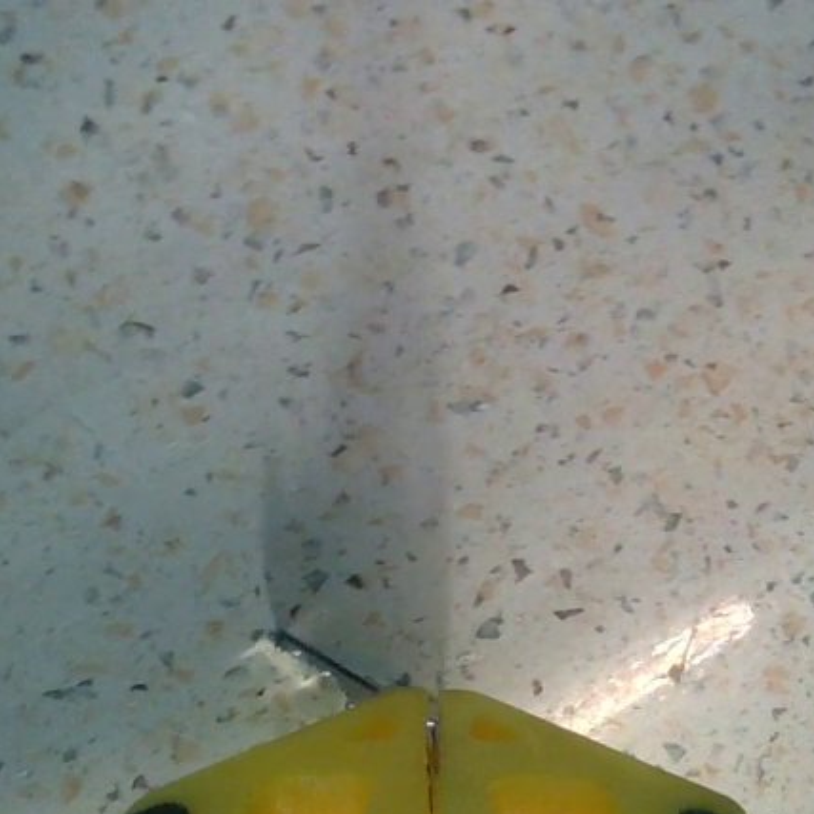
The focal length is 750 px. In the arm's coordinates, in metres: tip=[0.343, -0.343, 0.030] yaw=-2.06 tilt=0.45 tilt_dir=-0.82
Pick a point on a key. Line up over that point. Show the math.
Key: at (313, 660)
Going straight down, the gripper lands at: (416, 685)
Error right in the image ≈ -0.014 m
Error up in the image ≈ 0.004 m
Image right, in the arm's axes = (cos(yaw), sin(yaw)) = (cos(-2.06), sin(-2.06)) = (-0.470, -0.883)
Image up, in the arm's axes = (-sin(yaw), cos(yaw)) = (0.883, -0.470)
Move = error right * image right + error up * image up = -0.014 * (-0.470, -0.883) + 0.004 * (0.883, -0.470) = (0.010, 0.010) m
Target = tip + move = (0.343, -0.343) + (0.010, 0.010) = (0.353, -0.333) m
Distance to move = sqrt(0.010^2 + 0.010^2) = 0.014 m
Lined up before the move (within 0.02 m)? 0.014 < 0.02, so yes
